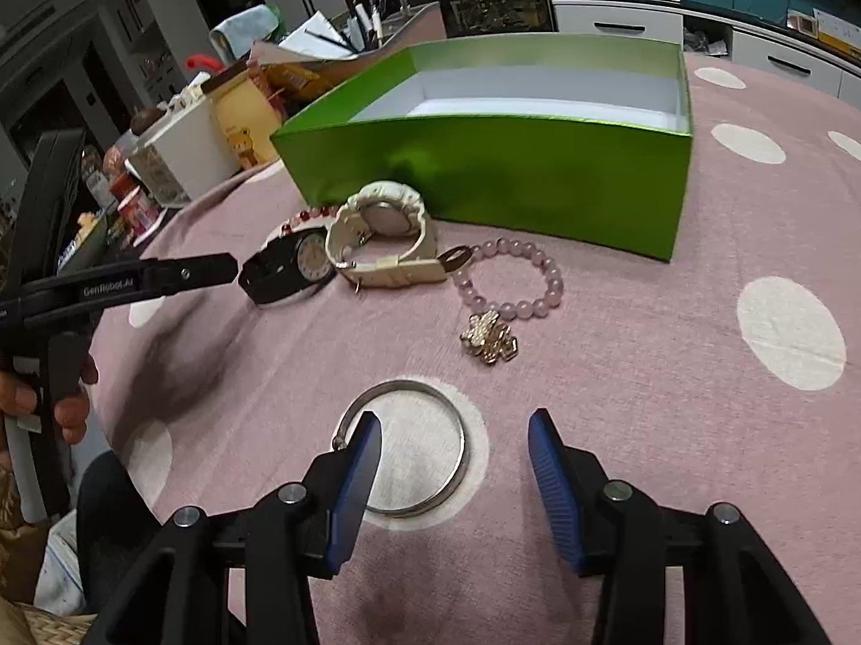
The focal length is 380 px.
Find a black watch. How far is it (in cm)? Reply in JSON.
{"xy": [292, 262], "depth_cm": 20.4}
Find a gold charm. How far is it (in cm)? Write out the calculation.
Location: (488, 338)
Endpoints: (473, 314), (498, 357)
Size in pixels = sqrt((498 - 473)^2 + (357 - 314)^2) = 50 px
Real size: about 2.2 cm
Distance = focal length * real size / size in pixels = 380 * 2.2 / 50 = 16.7 cm
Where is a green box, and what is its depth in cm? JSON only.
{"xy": [560, 134], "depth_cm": 15.1}
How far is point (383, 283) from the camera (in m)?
0.21
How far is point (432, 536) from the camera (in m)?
0.13
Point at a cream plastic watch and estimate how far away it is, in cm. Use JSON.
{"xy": [385, 207], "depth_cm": 20.7}
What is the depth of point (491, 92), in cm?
33.8
